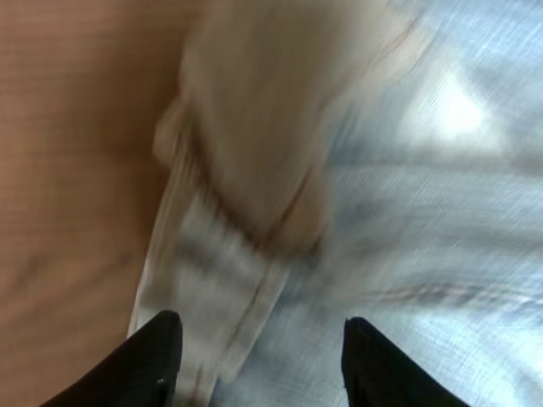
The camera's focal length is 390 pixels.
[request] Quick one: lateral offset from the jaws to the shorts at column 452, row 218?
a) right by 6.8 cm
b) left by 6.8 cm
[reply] a
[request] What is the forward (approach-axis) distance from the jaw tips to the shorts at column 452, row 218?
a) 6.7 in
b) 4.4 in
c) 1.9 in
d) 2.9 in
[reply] c
